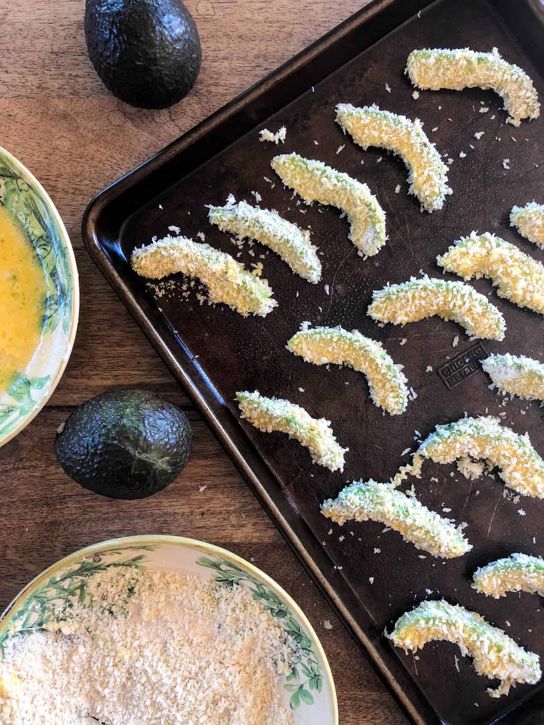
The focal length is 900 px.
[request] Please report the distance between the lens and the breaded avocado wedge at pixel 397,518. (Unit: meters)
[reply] ~0.586 metres
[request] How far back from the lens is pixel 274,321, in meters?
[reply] ~0.596 metres
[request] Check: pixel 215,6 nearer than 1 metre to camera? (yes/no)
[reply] yes
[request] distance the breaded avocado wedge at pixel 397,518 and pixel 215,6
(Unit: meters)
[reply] ~0.360 metres
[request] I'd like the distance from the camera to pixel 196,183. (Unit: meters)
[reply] ~0.593 metres
